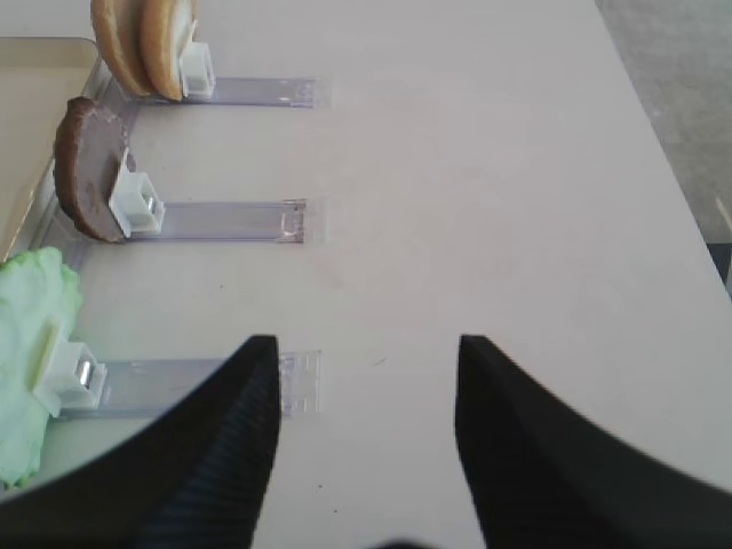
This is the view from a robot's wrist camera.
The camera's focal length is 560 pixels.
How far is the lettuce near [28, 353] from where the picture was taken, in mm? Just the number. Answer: 276
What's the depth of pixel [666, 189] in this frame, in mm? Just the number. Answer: 442
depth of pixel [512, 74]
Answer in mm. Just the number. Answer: 525
